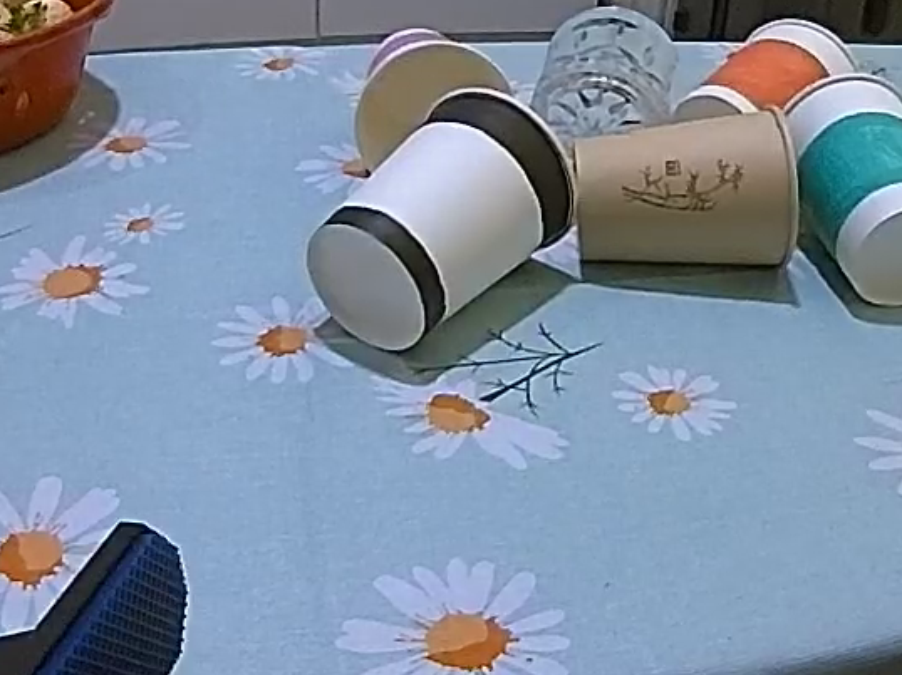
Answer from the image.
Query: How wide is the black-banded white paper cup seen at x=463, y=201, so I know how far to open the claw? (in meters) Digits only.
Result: 0.060
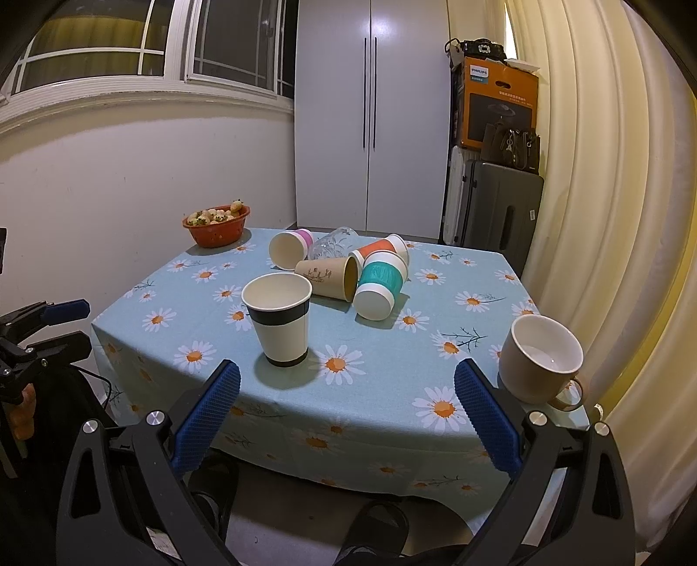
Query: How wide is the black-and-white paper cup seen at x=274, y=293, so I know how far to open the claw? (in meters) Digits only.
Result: 0.061
